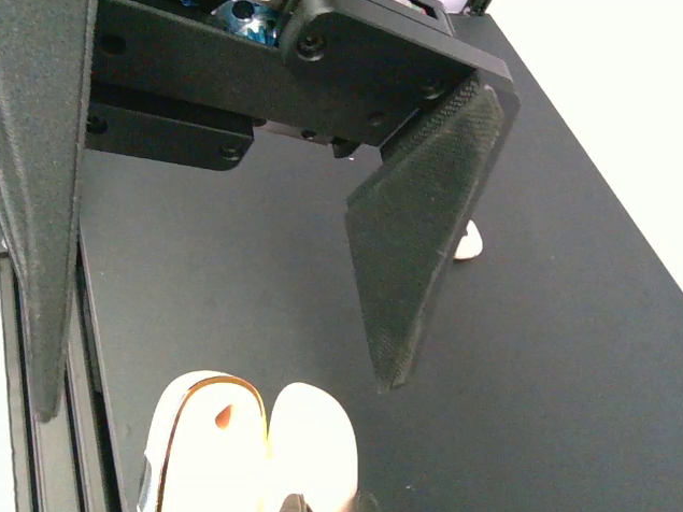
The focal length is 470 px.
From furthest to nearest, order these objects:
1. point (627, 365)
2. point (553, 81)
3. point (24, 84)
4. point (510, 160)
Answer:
point (553, 81)
point (510, 160)
point (627, 365)
point (24, 84)

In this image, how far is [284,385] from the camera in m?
0.419

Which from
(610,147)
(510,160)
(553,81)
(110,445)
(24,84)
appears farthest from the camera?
(553,81)

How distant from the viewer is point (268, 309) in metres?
0.449

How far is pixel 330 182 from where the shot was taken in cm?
54.8

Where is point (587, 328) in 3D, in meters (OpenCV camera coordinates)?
(0.288, 0.085, 0.558)

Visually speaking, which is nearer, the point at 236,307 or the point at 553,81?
the point at 236,307

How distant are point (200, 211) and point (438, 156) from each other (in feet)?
1.258

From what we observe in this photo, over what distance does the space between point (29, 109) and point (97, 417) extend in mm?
360

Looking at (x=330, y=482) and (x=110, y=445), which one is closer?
(x=330, y=482)

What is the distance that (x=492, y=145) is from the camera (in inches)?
4.97

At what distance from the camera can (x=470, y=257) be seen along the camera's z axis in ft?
1.797

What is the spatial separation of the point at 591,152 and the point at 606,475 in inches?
18.72

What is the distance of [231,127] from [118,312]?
331 mm

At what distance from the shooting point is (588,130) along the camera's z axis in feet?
2.404

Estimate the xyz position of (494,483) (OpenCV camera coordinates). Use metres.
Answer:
(0.141, 0.210, 0.434)

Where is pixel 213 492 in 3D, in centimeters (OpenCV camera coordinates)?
(-2.8, 5.1, 9.9)

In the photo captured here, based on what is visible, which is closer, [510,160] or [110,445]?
[110,445]

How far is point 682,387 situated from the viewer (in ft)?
1.829

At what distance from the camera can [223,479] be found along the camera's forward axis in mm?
101

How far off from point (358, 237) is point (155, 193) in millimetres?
373

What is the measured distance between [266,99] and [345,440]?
92 millimetres

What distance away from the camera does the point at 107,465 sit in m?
0.349
